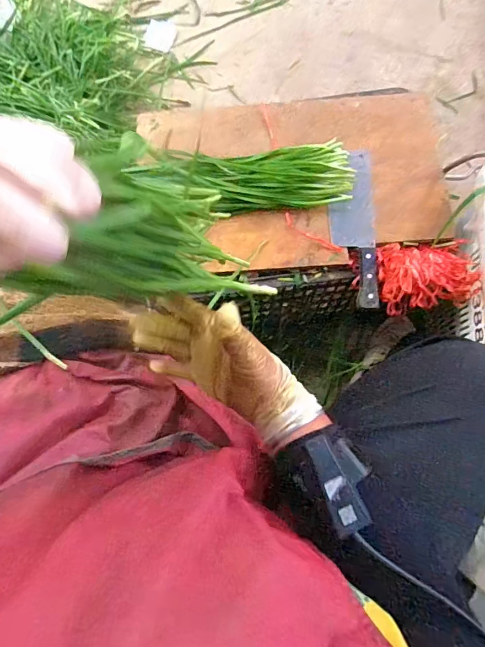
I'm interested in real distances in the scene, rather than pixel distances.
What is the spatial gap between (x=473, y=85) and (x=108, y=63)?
3.071 feet

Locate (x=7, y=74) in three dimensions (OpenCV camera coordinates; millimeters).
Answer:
(-544, -577, 934)

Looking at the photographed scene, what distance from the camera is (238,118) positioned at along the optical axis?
0.719 meters

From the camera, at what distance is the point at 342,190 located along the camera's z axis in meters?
0.634

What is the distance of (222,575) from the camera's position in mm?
231

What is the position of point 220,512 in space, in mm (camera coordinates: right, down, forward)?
(-15, 126, 270)

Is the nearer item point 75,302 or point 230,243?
point 75,302

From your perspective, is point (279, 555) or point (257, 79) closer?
point (279, 555)

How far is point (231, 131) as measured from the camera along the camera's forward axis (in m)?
0.707

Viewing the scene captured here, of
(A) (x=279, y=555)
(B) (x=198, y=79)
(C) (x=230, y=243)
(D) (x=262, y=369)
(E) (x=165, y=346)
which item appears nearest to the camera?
(A) (x=279, y=555)

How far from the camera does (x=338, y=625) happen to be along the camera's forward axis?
0.221 meters

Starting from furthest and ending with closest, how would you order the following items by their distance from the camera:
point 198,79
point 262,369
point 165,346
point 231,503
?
point 198,79, point 165,346, point 262,369, point 231,503

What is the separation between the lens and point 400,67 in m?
1.069

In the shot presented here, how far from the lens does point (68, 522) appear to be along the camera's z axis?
0.828 feet

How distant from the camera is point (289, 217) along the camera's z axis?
0.648 metres

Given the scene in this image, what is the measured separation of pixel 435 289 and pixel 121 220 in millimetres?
519

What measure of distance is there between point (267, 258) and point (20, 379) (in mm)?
381

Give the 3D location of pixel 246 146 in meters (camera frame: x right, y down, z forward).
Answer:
(0.006, -0.301, 0.687)

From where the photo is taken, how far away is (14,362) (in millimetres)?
393

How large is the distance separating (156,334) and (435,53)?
1.160 m

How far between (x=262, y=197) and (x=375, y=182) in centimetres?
19.6

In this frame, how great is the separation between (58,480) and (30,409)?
0.108 m

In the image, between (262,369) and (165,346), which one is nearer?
(262,369)
